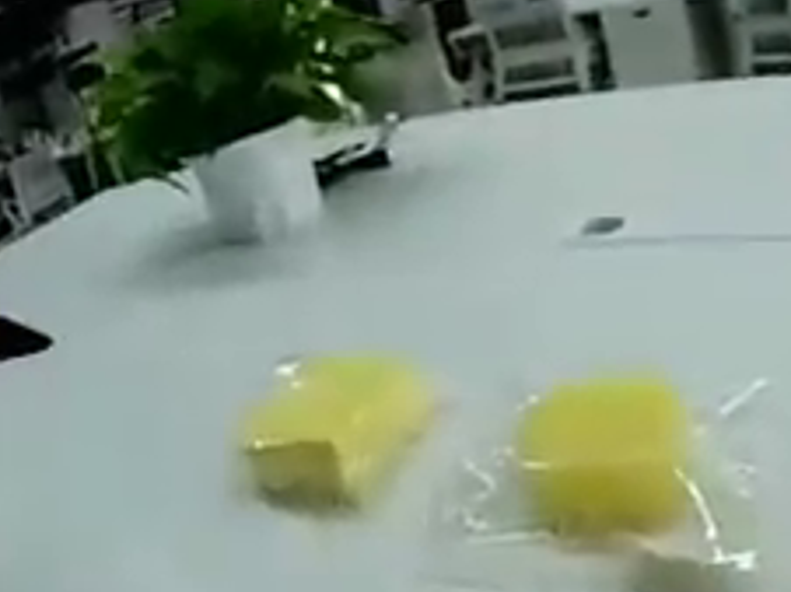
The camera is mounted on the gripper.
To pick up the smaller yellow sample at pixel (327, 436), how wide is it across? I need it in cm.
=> Approximately 11 centimetres.
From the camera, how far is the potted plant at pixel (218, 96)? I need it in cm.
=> Approximately 77 centimetres.
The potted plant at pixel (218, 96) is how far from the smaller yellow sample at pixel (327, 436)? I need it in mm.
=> I'd say 553 millimetres.
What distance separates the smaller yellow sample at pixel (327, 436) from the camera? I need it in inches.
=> Its depth is about 15 inches.
